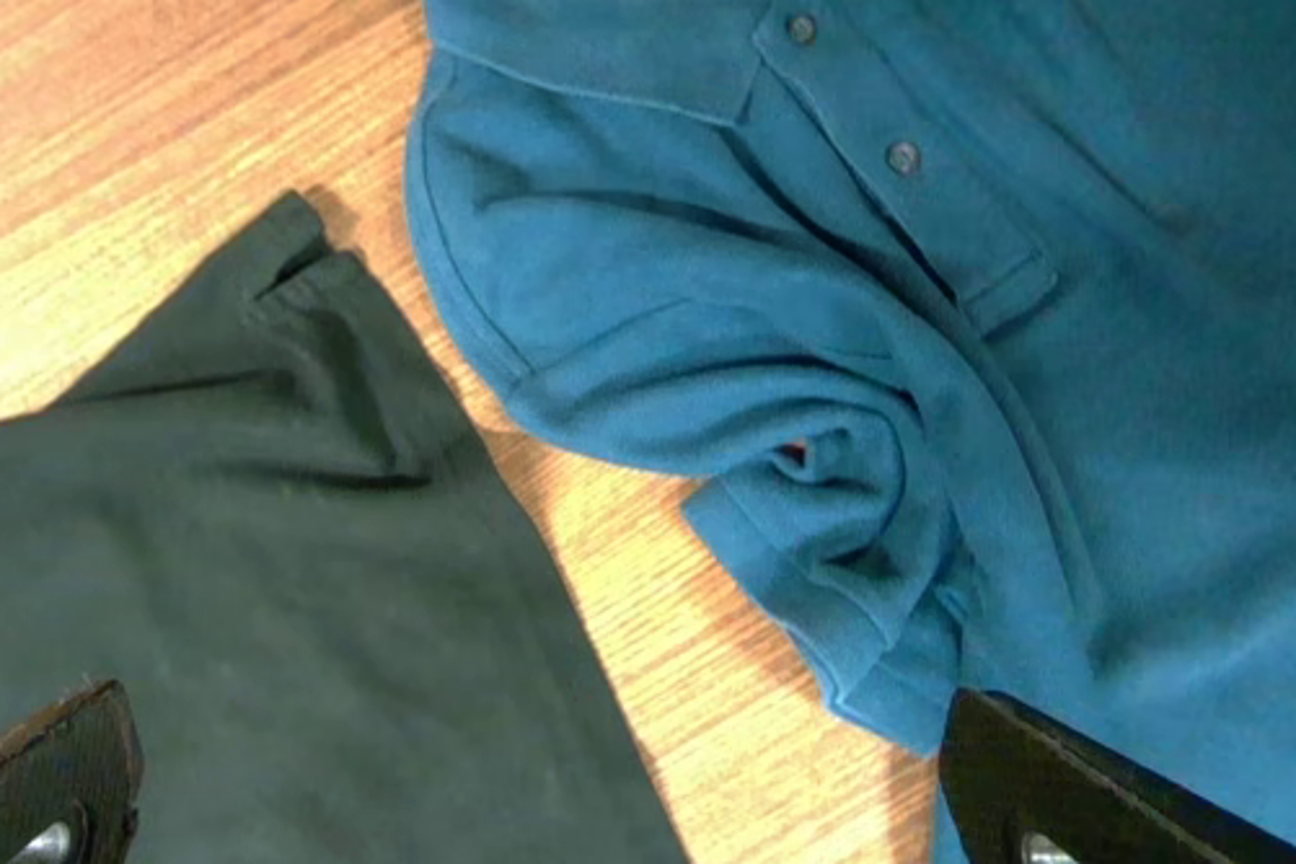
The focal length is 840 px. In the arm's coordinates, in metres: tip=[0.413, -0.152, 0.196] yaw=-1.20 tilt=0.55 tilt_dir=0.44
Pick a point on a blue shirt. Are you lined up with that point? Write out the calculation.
Blue shirt: pixel (904, 236)
Going straight down, the gripper lands at: (585, 588)
Offset right in the image ≈ 0.114 m
Offset up in the image ≈ 0.125 m
Image right, in the arm's axes = (cos(yaw), sin(yaw)) = (cos(-1.20), sin(-1.20)) = (0.362, -0.932)
Image up, in the arm's axes = (-sin(yaw), cos(yaw)) = (0.932, 0.362)
Move = offset right · image right + offset up · image up = 0.114 · (0.362, -0.932) + 0.125 · (0.932, 0.362) = (0.158, -0.061) m
New position = tip + move = (0.413, -0.152) + (0.158, -0.061) = (0.571, -0.213) m
Distance to move = √(0.158² + (-0.061)²) = 0.169 m
Lined up (within 0.02 m)? 0.169 ≥ 0.02, so no
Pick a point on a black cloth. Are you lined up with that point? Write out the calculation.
Black cloth: pixel (236, 536)
Going straight down, the gripper lands at: (585, 588)
Offset right in the image ≈ -0.127 m
Offset up in the image ≈ 0.017 m
Image right, in the arm's axes = (cos(yaw), sin(yaw)) = (cos(-1.20), sin(-1.20)) = (0.362, -0.932)
Image up, in the arm's axes = (-sin(yaw), cos(yaw)) = (0.932, 0.362)
Move = offset right · image right + offset up · image up = -0.127 · (0.362, -0.932) + 0.017 · (0.932, 0.362) = (-0.030, 0.125) m
New position = tip + move = (0.413, -0.152) + (-0.030, 0.125) = (0.383, -0.027) m
Distance to move = √((-0.030)² + 0.125²) = 0.129 m
Lined up (within 0.02 m)? 0.129 ≥ 0.02, so no
